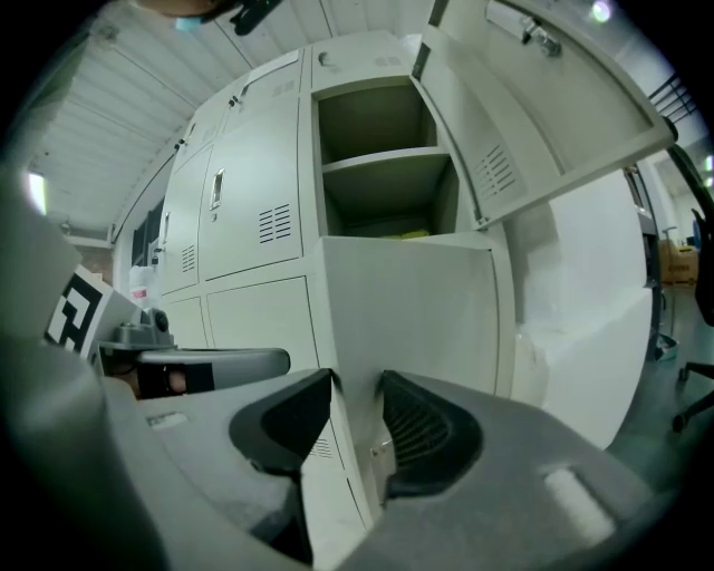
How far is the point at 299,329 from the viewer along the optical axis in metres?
0.263

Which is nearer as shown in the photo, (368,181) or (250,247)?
(250,247)

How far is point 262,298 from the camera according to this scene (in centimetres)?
27.6

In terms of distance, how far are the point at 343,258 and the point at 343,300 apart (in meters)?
0.028

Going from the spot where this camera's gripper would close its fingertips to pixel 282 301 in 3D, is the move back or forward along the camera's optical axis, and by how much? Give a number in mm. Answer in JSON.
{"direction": "forward", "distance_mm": 162}

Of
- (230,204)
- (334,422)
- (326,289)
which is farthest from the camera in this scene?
(230,204)

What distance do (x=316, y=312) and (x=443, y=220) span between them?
0.445 meters

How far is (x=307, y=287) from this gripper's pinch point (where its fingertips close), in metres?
0.180

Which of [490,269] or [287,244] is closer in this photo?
[490,269]

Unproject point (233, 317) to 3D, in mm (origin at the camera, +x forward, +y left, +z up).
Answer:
(289, 248, -60)

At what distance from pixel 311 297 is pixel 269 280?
3.43 inches

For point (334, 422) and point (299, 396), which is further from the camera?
point (334, 422)

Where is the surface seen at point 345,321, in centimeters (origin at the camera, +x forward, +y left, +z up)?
(10.7, 0.8, -2.2)

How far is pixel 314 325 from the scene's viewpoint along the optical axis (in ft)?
0.849

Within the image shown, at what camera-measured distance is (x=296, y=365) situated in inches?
10.46

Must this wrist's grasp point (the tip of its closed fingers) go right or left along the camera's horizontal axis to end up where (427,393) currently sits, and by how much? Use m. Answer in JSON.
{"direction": "right", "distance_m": 0.041}

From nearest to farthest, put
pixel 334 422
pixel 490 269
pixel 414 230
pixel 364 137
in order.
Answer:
pixel 490 269 → pixel 334 422 → pixel 364 137 → pixel 414 230

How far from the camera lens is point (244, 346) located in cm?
28.5

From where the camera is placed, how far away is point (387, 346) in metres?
0.115

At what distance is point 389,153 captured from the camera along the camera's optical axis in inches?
11.37

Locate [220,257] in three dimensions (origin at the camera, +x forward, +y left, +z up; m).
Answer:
(0.296, 0.291, 0.064)

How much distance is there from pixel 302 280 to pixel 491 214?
0.974 feet

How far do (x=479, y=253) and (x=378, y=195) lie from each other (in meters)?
0.361

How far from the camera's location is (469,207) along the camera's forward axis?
220mm

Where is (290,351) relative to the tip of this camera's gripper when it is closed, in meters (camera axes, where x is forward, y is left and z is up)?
(0.160, 0.108, -0.058)

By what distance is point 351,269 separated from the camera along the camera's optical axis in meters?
0.111

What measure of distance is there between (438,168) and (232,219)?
1.582 ft
